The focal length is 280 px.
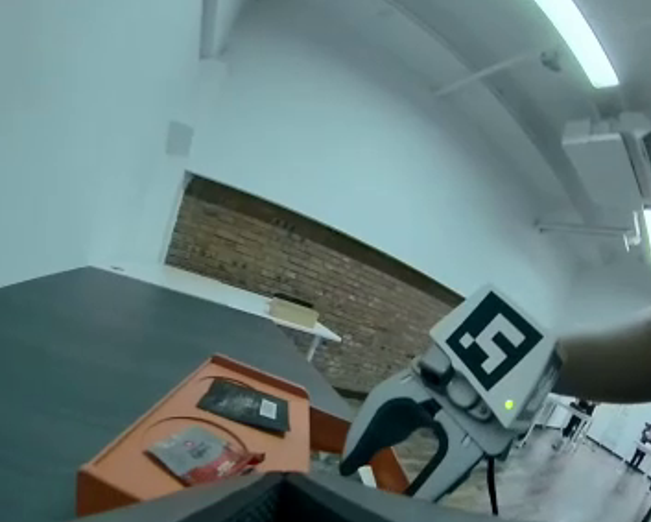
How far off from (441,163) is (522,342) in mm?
2653

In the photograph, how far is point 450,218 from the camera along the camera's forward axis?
8.411 feet

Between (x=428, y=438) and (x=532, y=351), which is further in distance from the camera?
(x=428, y=438)

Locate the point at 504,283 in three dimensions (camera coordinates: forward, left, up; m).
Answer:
(3.002, -2.025, -0.159)

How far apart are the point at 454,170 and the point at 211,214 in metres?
2.110

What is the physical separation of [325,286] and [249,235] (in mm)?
718

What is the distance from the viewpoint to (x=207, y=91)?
1.632 m

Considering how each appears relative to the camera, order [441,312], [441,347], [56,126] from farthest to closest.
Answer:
[441,312] > [56,126] > [441,347]

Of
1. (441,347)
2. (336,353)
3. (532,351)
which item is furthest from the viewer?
(336,353)

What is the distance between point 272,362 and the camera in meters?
0.613

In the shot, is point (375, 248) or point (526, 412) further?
point (375, 248)

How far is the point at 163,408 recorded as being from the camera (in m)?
0.179

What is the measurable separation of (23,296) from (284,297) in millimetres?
1245

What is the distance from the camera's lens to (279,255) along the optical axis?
2088 millimetres

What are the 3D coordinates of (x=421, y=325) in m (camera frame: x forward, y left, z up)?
(2.707, -0.964, -0.605)

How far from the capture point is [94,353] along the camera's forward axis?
325mm

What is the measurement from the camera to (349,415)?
1.558ft

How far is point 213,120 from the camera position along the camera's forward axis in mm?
1722

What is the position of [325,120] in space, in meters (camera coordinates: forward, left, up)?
(2.029, -0.019, 1.012)

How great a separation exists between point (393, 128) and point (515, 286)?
2.286 meters

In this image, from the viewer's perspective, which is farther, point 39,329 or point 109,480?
point 39,329

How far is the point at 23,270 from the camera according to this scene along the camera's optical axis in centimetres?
45.3

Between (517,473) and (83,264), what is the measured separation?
3841mm
